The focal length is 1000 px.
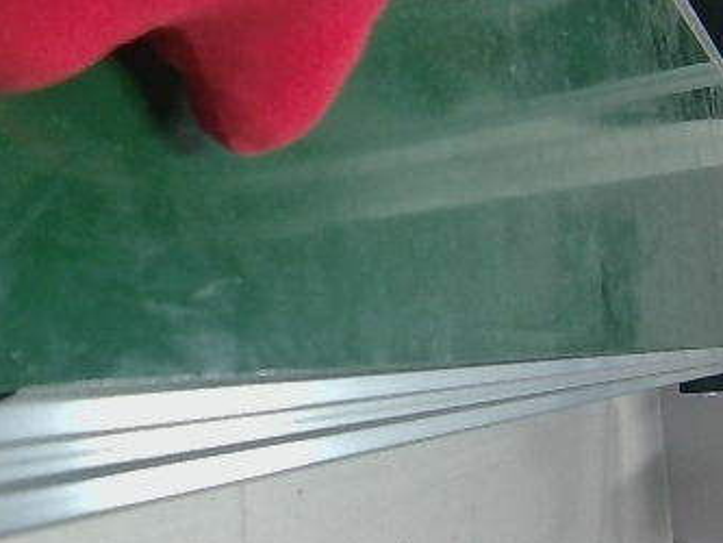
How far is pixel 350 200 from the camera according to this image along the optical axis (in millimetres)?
241

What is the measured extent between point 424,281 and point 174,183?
114 millimetres

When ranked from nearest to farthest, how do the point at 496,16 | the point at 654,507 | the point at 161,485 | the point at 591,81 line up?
the point at 161,485, the point at 496,16, the point at 591,81, the point at 654,507

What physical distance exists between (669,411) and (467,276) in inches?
53.00

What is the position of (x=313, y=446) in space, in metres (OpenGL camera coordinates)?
(-0.010, -0.037, -0.213)

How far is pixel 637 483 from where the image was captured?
1.39 m

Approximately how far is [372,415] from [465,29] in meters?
0.15

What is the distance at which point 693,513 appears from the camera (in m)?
1.55

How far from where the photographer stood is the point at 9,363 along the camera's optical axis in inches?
5.34

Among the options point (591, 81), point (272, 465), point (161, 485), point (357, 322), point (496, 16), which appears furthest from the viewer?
point (591, 81)

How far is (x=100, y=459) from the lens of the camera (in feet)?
0.50

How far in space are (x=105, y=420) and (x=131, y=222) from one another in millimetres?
33

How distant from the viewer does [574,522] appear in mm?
1103

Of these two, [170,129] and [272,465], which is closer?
[170,129]

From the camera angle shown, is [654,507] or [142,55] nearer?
[142,55]

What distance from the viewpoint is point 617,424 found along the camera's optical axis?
1323 millimetres

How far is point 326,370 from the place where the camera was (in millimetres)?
221

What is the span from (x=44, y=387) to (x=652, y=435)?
1.46 metres

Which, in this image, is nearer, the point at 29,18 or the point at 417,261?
the point at 29,18

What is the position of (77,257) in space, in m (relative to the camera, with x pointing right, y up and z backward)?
(-0.044, 0.002, -0.151)

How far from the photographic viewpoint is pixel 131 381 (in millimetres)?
160

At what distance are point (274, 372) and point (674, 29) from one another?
62.7cm

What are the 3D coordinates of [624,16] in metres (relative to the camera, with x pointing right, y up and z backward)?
(0.145, 0.142, -0.583)
